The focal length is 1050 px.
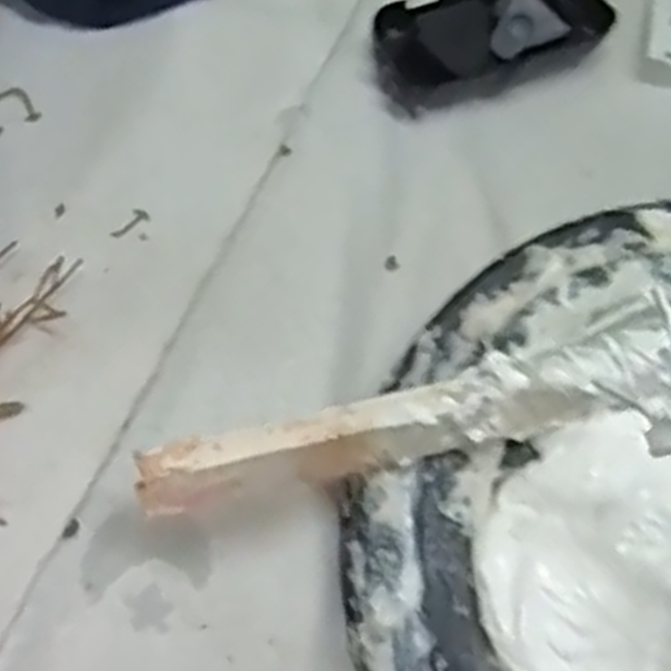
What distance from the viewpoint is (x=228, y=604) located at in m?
0.415

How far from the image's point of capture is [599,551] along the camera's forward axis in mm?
379

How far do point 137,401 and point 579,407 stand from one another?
0.177m

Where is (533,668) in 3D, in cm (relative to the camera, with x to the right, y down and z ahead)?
(6.6, 11.3, 37.1)

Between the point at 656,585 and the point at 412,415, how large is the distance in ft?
0.336

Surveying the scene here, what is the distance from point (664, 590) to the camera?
380 mm

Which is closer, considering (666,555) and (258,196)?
(666,555)

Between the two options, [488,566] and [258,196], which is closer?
[488,566]

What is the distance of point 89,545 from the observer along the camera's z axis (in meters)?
0.420

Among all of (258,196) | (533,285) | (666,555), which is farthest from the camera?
(258,196)

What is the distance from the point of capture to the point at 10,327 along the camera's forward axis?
1.452 ft

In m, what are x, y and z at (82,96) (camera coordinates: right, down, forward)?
(-0.121, -0.115, 0.488)

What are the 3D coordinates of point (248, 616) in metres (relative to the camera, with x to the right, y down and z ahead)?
(-0.035, 0.109, 0.413)

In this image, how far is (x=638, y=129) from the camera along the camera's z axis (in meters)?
0.492

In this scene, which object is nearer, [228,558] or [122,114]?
[228,558]

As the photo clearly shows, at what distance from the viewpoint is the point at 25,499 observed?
418 millimetres

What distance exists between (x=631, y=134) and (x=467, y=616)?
0.789 feet

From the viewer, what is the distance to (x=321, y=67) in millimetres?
500

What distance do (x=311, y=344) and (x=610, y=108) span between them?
181mm

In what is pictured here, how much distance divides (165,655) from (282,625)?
47 mm

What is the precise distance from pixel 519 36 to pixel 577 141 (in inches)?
2.35

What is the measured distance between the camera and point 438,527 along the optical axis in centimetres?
38.8

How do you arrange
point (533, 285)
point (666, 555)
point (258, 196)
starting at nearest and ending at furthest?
point (666, 555), point (533, 285), point (258, 196)
